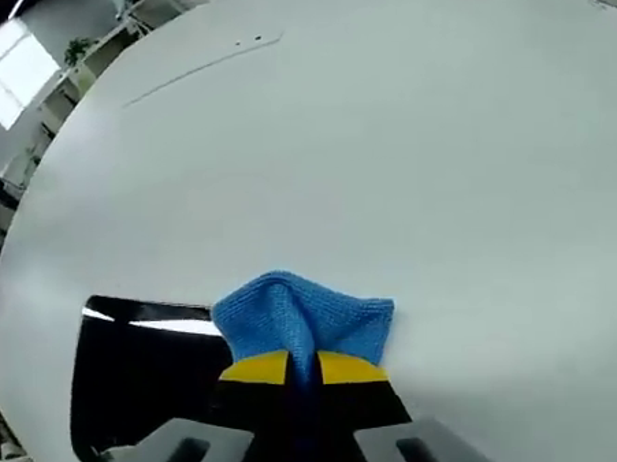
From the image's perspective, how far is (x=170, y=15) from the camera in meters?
1.39

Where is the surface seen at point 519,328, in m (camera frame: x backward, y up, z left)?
(-0.111, -0.050, -0.108)

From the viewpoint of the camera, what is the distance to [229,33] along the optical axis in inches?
15.82

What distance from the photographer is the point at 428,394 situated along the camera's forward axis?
11.2cm

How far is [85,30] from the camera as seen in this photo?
2772mm

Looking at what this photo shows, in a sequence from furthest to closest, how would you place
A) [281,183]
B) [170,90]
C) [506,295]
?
[170,90] > [281,183] > [506,295]

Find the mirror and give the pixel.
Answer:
(137, 371)

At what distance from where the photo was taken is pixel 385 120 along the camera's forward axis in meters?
0.20

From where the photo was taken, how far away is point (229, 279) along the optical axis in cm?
17.2

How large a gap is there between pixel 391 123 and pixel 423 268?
0.11 meters

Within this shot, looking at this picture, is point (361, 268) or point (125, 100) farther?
point (125, 100)

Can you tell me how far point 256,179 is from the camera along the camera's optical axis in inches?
8.12

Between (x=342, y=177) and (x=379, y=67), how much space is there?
0.14m

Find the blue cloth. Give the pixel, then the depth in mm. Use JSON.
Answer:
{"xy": [305, 315], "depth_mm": 115}

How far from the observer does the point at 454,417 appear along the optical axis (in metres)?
0.10

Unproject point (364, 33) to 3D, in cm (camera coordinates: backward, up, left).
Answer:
(-27.5, 23.0, -7.1)

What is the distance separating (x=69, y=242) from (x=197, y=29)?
537mm

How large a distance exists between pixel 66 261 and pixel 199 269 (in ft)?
0.70

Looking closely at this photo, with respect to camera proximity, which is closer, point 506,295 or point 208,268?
point 506,295
